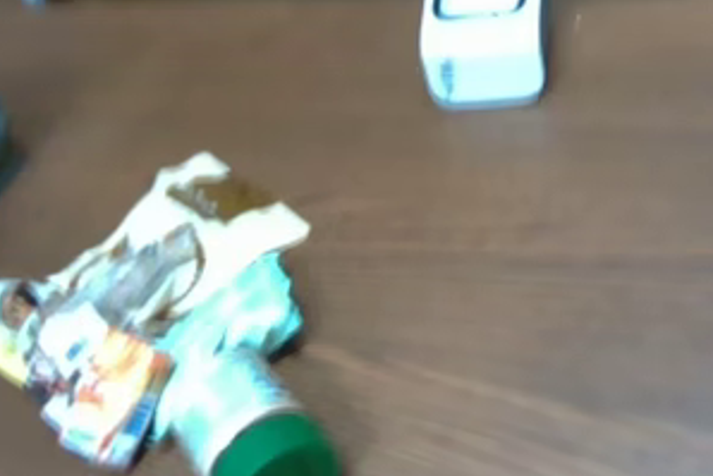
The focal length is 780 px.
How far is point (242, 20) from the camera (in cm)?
81.5
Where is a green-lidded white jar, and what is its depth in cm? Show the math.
Location: (254, 446)
Edges: (201, 475), (294, 400)
Size in the image = √((294 − 201)² + (475 − 400)²) = 119 px
Actual size ≈ 6.1 cm
Distance = focal length × actual size / size in the image = 780 × 6.1 / 119 = 40.0 cm
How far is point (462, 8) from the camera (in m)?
0.577
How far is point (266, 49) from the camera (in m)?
0.760
